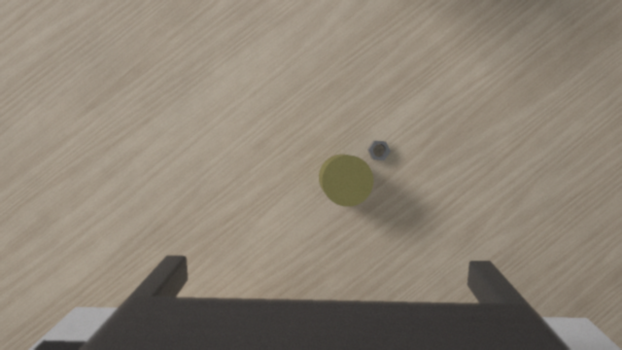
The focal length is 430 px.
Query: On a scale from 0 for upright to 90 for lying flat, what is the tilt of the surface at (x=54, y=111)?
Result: 90 deg
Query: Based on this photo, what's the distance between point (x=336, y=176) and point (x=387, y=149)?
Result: 0.047 m
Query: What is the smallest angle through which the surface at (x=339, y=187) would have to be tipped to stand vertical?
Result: 90 deg
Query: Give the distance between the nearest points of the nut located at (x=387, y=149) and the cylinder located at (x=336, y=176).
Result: 0.008 m
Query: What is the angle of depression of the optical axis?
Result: 85 deg
